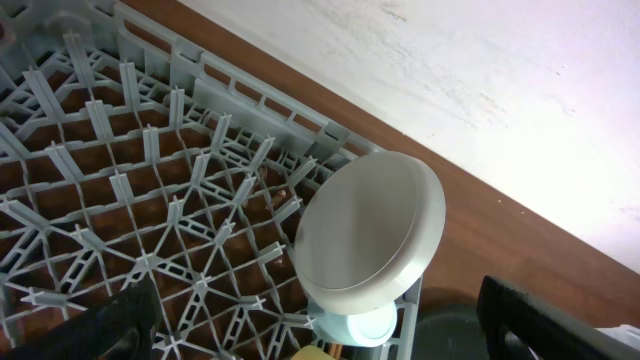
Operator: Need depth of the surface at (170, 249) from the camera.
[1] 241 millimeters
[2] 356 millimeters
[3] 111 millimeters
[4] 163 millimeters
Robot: 2
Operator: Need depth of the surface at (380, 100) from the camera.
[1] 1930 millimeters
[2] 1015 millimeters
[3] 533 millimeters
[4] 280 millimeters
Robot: 3
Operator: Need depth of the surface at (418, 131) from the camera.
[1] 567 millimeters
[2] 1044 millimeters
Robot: 1
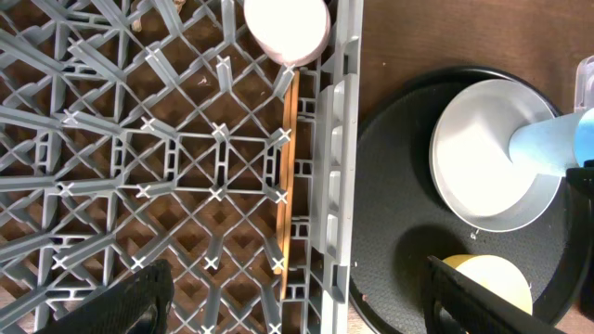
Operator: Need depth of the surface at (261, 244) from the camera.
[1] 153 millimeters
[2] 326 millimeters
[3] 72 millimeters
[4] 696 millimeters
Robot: 2
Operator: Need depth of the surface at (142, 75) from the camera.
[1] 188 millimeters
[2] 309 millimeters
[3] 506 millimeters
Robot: 2
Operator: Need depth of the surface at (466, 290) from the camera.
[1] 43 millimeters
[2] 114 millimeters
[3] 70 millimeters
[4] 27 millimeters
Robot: 3
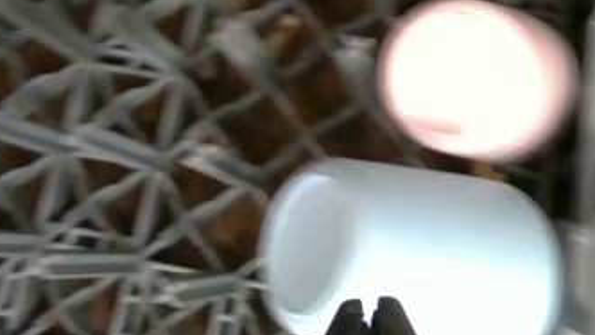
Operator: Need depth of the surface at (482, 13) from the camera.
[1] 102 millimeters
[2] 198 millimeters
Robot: 2
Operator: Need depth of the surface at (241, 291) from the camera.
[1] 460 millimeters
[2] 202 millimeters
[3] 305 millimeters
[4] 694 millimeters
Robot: 3
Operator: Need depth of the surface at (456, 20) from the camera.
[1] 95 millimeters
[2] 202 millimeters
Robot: 2
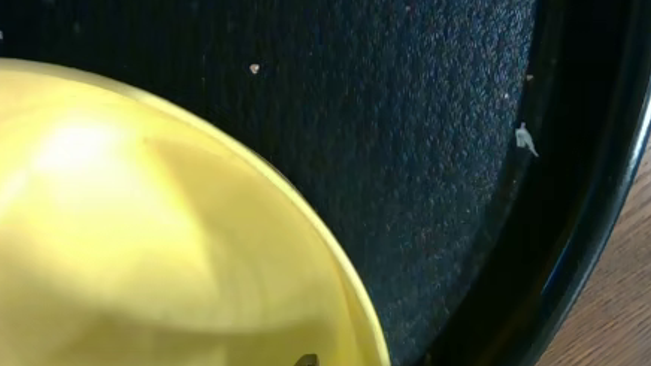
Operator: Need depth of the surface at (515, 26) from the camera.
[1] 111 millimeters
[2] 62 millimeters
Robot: 1
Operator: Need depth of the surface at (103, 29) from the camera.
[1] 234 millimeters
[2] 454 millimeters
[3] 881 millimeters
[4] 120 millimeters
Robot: 4
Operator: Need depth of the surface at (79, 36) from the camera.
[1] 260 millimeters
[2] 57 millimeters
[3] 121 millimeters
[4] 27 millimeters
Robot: 3
